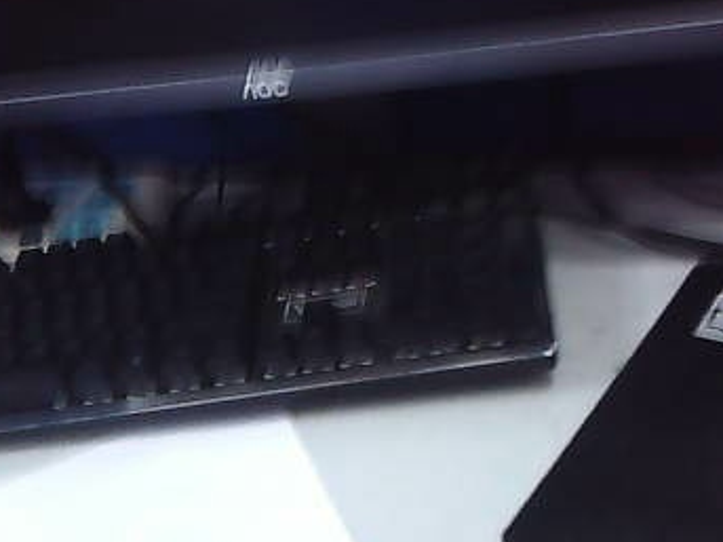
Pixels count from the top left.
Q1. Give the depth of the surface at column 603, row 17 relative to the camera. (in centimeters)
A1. Maybe 42.4 cm.

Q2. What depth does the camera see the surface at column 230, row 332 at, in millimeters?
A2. Close to 476 mm.

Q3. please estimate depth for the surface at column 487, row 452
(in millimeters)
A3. 432 mm from the camera.

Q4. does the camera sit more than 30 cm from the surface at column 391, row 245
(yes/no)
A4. yes

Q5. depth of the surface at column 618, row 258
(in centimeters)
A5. About 52.9 cm from the camera.

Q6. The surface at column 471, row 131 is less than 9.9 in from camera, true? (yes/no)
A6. no

